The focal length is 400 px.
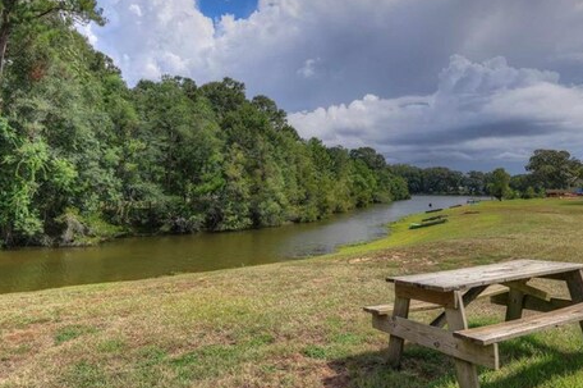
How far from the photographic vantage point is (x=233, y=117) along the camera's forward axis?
40627 mm

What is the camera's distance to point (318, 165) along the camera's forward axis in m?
67.0

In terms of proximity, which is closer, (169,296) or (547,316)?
(547,316)

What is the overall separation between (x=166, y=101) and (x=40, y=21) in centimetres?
1557

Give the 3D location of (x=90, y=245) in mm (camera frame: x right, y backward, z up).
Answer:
(-11412, -23024, -2895)

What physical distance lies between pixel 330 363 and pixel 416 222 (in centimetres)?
3209

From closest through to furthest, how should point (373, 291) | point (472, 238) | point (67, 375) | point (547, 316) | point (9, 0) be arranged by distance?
1. point (547, 316)
2. point (67, 375)
3. point (373, 291)
4. point (472, 238)
5. point (9, 0)

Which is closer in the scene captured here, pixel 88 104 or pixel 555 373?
pixel 555 373

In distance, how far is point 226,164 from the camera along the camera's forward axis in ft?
114

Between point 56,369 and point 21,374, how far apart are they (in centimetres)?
34

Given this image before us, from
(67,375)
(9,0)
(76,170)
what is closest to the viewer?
(67,375)

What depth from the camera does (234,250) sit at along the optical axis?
22021mm

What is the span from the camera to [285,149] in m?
49.3

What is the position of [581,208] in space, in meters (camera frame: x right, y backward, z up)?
(23.12, -30.83, -1.12)

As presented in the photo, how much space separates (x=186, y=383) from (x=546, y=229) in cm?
1692

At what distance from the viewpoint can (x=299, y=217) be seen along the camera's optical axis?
144ft

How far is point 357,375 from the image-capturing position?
150 inches

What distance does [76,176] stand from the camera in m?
21.4

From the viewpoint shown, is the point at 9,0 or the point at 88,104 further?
the point at 88,104

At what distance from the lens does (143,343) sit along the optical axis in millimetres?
4922

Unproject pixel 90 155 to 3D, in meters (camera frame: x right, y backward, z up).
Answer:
(-11.32, -22.73, 2.17)

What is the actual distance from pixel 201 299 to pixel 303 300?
1.87 m

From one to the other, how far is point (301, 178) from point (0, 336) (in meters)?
44.3
